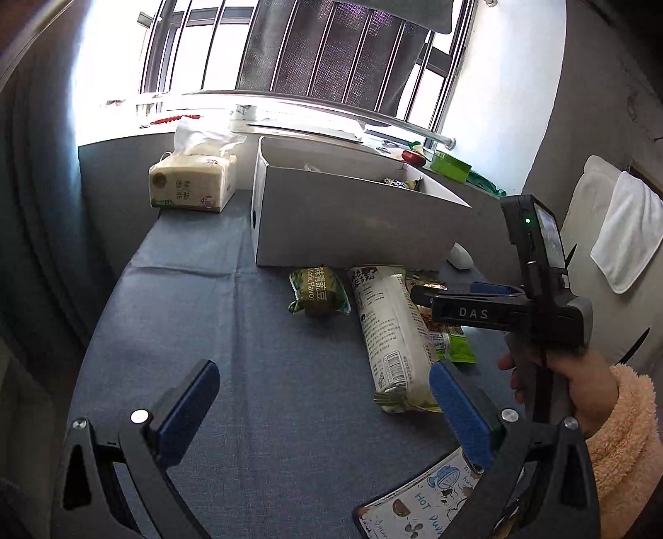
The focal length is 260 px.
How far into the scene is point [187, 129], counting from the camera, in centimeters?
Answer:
Approximately 32.0 centimeters.
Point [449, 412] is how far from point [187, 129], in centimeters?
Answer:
Approximately 48.4 centimeters.
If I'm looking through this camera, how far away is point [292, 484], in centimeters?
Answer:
Approximately 12.8 centimeters.
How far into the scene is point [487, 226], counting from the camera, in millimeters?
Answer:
Approximately 623 millimeters.
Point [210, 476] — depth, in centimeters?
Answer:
Approximately 11.7 centimeters.
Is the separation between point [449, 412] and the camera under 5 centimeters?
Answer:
No.
